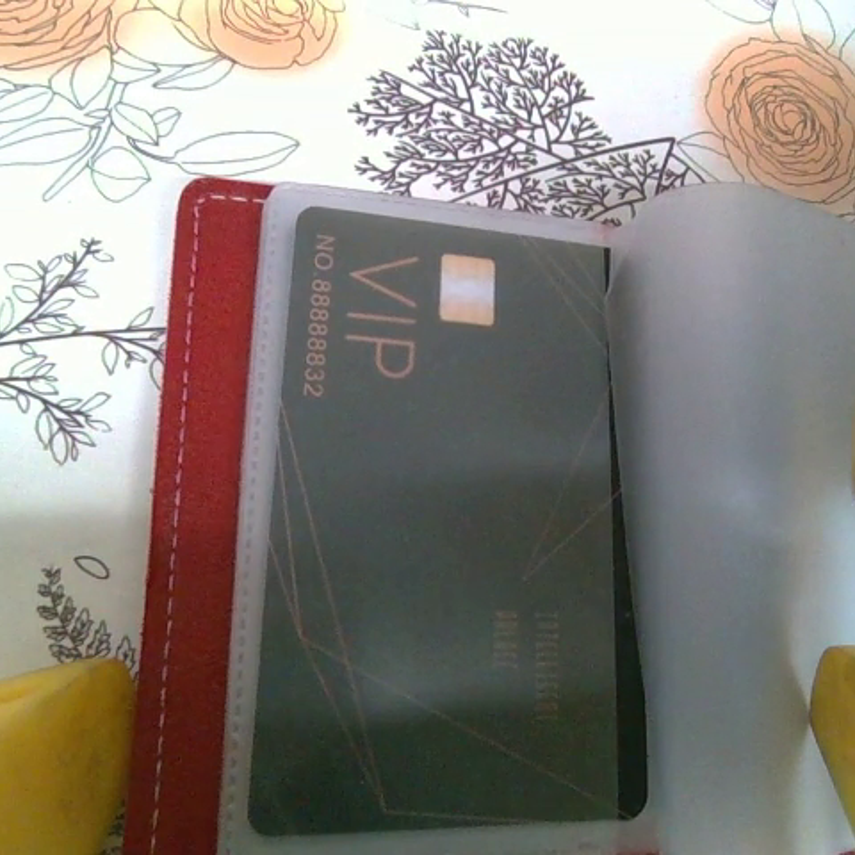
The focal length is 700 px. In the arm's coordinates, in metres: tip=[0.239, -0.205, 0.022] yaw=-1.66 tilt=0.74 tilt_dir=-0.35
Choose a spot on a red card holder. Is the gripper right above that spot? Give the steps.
Red card holder: at (175, 535)
Going straight down, the gripper lands at: (471, 682)
Error right in the image ≈ -0.041 m
Error up in the image ≈ 0.020 m
Image right, in the arm's axes = (cos(yaw), sin(yaw)) = (cos(-1.66), sin(-1.66)) = (-0.089, -0.996)
Image up, in the arm's axes = (-sin(yaw), cos(yaw)) = (0.996, -0.089)
Move = error right · image right + error up · image up = -0.041 · (-0.089, -0.996) + 0.020 · (0.996, -0.089) = (0.024, 0.039) m
Goal = tip + move = (0.239, -0.205) + (0.024, 0.039) = (0.263, -0.166) m
Distance to move = √(0.024² + 0.039²) = 0.046 m
Lined up (within 0.02 m)? 0.046 ≥ 0.02, so no
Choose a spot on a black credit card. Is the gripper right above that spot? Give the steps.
Black credit card: at (435, 535)
Going straight down, the gripper lands at: (471, 682)
Error right in the image ≈ -0.005 m
Error up in the image ≈ 0.020 m
Image right, in the arm's axes = (cos(yaw), sin(yaw)) = (cos(-1.66), sin(-1.66)) = (-0.089, -0.996)
Image up, in the arm's axes = (-sin(yaw), cos(yaw)) = (0.996, -0.089)
Move = error right · image right + error up · image up = -0.005 · (-0.089, -0.996) + 0.020 · (0.996, -0.089) = (0.020, 0.003) m
Goal = tip + move = (0.239, -0.205) + (0.020, 0.003) = (0.259, -0.202) m
Distance to move = √(0.020² + 0.003²) = 0.02022 m
Lined up (within 0.02 m)? 0.02022 ≥ 0.02, so no
